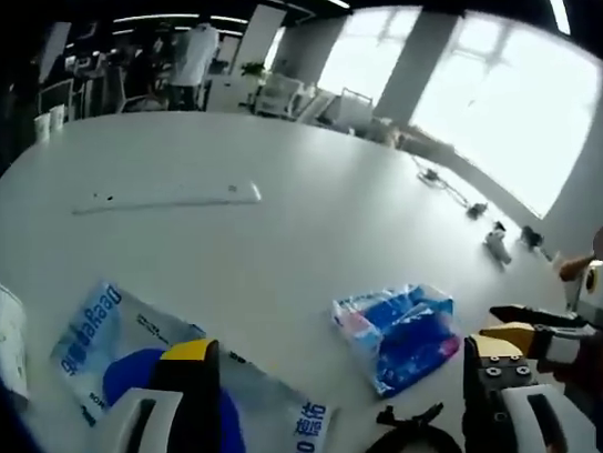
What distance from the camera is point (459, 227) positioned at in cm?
54.1

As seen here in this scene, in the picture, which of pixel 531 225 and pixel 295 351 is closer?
pixel 295 351

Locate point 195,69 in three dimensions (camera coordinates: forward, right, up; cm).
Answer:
(165.4, -102.8, 143.7)

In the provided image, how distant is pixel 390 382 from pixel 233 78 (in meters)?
3.08

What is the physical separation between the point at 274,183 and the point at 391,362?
0.33 meters

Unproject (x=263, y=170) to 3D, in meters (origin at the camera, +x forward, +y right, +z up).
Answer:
(0.442, -0.075, 0.108)

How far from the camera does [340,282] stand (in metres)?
0.26

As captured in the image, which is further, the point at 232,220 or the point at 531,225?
the point at 531,225

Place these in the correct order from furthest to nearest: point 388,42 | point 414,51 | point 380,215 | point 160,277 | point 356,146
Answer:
point 388,42, point 414,51, point 356,146, point 380,215, point 160,277

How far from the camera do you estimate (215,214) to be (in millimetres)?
294

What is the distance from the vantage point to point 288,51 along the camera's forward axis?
4.44 meters

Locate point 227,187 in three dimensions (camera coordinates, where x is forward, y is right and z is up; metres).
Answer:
(0.358, -0.118, 0.063)

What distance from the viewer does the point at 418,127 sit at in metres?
2.19

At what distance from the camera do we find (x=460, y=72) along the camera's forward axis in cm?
161.2

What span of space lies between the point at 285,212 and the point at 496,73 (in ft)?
8.13

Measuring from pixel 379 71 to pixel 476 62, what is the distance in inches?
56.40

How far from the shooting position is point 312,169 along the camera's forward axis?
515mm

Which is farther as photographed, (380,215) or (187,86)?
(187,86)

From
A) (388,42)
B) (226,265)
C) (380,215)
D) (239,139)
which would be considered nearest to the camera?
(226,265)

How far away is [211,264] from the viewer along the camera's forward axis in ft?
0.75

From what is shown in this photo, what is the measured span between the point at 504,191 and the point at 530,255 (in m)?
1.09

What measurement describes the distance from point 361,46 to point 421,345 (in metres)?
4.02

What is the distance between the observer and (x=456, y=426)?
4.91 inches
